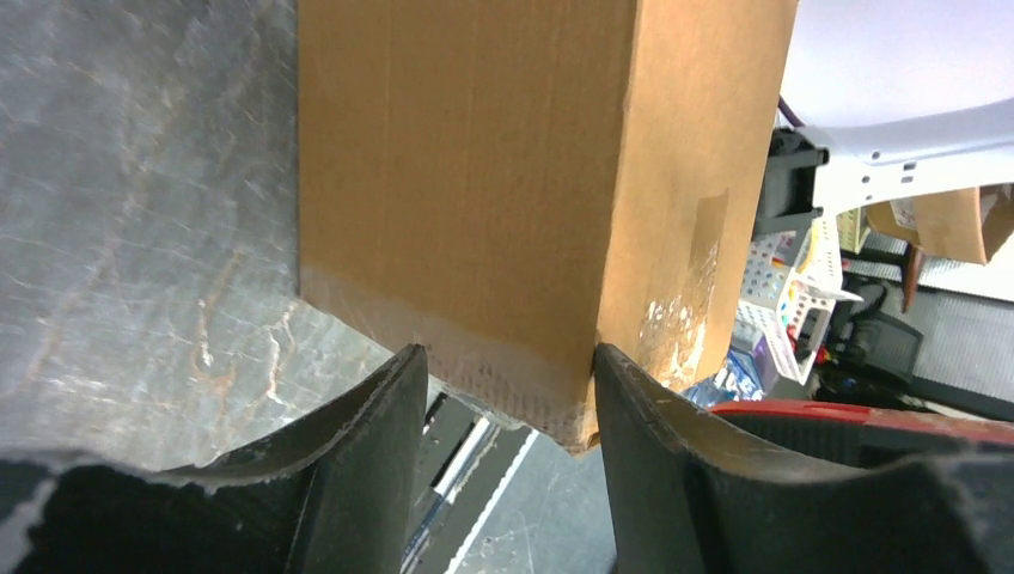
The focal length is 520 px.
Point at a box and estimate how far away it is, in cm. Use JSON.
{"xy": [537, 132], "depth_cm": 15.0}
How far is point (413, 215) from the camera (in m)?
0.196
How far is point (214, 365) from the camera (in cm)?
25.6
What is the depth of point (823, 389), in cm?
389.1
